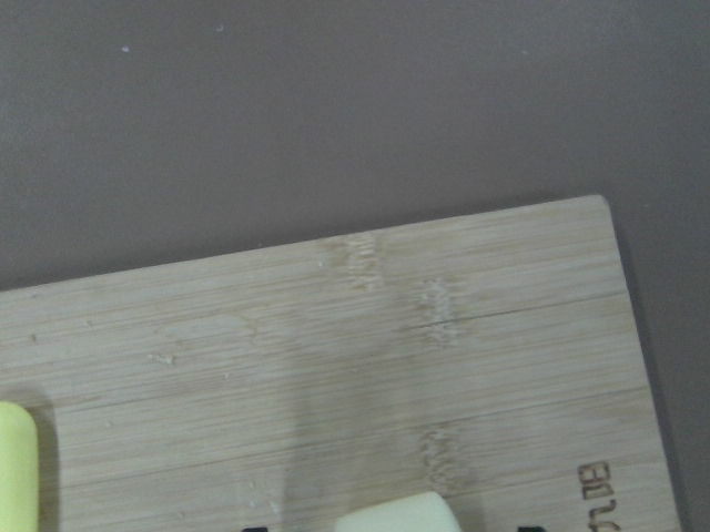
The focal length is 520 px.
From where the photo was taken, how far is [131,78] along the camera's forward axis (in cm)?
19.5

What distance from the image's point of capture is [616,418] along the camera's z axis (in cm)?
16.5

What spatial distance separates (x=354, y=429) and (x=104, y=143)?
5.41 inches

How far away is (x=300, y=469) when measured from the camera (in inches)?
6.41

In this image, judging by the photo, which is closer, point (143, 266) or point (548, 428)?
point (548, 428)

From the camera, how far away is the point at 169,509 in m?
0.161

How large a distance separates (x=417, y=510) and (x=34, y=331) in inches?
5.23

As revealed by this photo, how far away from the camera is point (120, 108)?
0.633 feet

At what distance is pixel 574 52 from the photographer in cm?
19.7

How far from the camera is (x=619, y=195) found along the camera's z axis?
0.190 m

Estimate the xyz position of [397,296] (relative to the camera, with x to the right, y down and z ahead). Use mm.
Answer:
(14, 9, 169)

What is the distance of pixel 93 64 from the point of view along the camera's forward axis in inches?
7.68

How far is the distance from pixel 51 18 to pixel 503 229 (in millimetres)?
188

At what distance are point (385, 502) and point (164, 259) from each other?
11.2 cm

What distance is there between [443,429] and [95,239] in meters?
0.138

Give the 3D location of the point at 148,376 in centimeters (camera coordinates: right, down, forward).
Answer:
(-6.7, 3.5, 16.6)

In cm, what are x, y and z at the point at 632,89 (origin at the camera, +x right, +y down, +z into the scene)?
(10.5, -6.8, 19.5)

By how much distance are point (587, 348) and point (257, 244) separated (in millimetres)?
118

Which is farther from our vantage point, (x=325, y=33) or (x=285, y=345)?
(x=325, y=33)

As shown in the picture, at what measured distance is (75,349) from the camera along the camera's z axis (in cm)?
16.7

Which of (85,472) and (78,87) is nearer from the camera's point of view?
(85,472)
